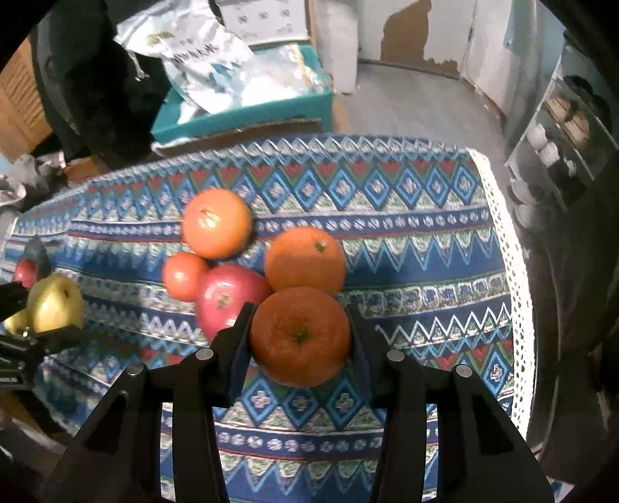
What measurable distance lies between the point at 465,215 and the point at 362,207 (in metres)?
0.12

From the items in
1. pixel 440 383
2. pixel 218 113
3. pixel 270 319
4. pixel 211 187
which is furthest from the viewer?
pixel 218 113

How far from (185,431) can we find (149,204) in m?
0.29

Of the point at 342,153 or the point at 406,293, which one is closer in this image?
the point at 406,293

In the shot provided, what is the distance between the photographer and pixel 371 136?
9.87 inches

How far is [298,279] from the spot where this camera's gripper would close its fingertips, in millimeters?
42

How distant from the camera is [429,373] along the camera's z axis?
0.223ft

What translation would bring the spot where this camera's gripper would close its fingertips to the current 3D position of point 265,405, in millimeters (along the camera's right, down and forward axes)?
(-30, 95, 42)

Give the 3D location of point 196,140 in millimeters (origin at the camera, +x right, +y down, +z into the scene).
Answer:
(-195, -208, 391)

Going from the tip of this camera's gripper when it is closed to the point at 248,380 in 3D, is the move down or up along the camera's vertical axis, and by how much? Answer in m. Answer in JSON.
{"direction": "down", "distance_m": 0.077}

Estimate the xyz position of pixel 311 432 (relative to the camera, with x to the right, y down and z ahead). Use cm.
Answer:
(1.0, 15.1, 15.6)

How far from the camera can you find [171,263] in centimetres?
19.1

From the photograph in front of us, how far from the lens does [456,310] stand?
0.576 feet

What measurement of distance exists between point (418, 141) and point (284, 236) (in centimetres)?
20.6

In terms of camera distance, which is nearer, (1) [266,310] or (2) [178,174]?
(1) [266,310]

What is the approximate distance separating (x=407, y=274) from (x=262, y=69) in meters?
0.42

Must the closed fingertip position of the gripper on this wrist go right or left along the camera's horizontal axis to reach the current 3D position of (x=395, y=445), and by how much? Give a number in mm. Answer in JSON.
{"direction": "right", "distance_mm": 22}

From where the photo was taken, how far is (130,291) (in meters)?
0.22

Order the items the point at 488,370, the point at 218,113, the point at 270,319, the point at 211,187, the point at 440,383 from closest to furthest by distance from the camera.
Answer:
the point at 440,383 < the point at 270,319 < the point at 488,370 < the point at 211,187 < the point at 218,113

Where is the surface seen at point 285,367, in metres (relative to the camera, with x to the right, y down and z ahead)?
(-0.005, 0.045, 0.084)

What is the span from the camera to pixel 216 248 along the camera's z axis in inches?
7.75

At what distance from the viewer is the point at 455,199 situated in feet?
0.72

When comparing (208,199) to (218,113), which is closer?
(208,199)

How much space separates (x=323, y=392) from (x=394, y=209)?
18.7cm

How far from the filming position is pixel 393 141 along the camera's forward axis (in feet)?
0.80

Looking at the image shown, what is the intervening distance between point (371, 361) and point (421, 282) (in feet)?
0.50

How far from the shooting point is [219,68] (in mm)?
365
